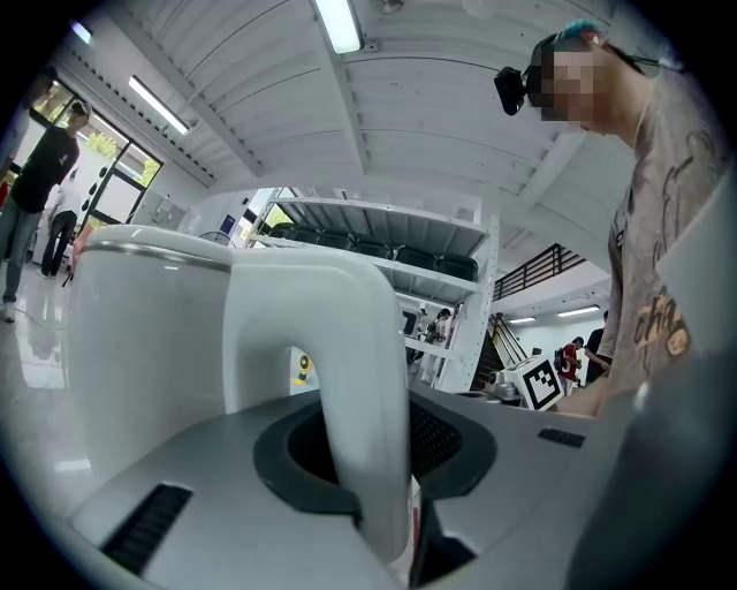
[INFO] nearest to cam (point <496, 323>|point <453, 299>): Point <453, 299>
[INFO] point <442, 222> camera distance: 4 ft
[INFO] depth reading for point <410, 289>: 5 ft
